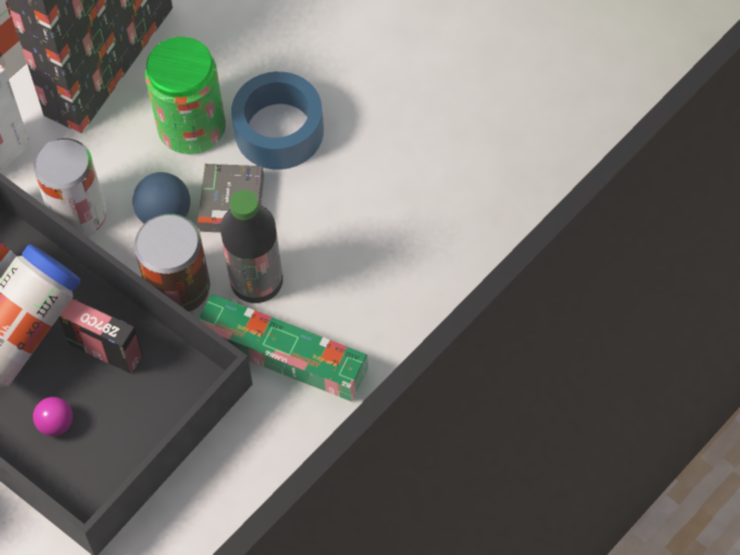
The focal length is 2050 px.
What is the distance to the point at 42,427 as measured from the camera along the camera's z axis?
87.67 inches

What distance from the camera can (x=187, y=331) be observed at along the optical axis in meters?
2.271

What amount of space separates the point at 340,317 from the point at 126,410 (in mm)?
263

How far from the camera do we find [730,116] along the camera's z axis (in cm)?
205.4

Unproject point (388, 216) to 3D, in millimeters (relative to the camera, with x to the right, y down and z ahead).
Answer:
(22, -70, 2374)

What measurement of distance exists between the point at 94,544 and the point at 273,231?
15.17 inches

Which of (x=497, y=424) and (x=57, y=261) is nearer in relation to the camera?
(x=497, y=424)

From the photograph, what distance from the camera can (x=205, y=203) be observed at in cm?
236.1

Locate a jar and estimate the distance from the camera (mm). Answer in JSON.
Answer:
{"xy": [185, 95], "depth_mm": 2307}

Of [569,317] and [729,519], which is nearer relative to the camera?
[569,317]

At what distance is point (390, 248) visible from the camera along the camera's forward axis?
7.727 feet

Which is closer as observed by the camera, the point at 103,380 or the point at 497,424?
the point at 497,424

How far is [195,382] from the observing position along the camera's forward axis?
2.280 m

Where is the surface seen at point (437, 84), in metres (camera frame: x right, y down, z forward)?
(0.081, -0.232, 2.456)

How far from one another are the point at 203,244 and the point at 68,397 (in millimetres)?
240

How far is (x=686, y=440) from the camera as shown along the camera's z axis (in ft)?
9.911

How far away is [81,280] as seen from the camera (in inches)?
92.25

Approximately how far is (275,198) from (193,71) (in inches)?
7.24
